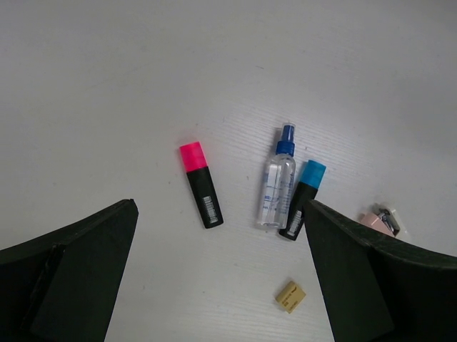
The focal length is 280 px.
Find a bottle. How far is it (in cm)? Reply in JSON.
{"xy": [275, 191], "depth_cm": 34.4}
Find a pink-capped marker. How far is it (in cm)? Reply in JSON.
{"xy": [202, 196], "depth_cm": 33.4}
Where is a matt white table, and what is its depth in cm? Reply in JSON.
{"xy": [214, 70], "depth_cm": 35.9}
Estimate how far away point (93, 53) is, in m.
0.336
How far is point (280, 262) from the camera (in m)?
0.359
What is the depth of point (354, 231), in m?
0.097
